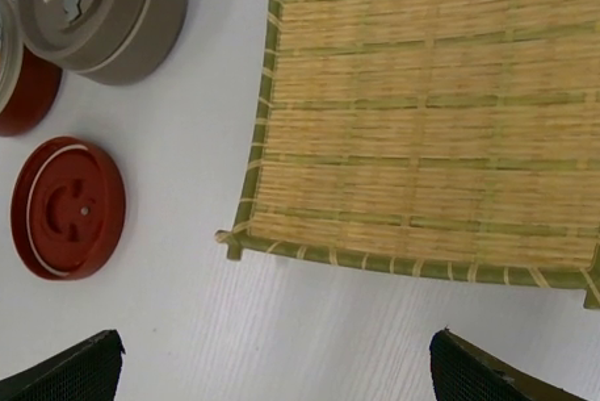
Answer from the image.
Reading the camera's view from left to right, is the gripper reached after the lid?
Yes.
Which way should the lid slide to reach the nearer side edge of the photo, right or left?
Left.
